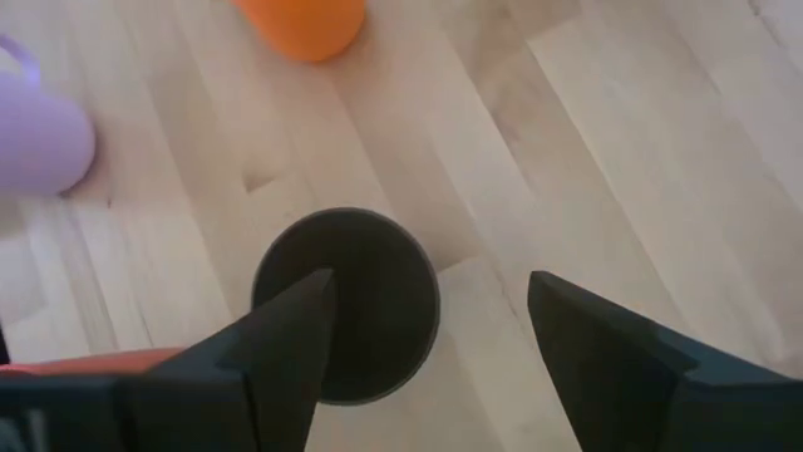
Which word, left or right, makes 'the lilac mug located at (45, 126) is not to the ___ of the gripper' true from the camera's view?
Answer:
Right.
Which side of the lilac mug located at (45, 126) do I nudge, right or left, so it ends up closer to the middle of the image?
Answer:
Left.
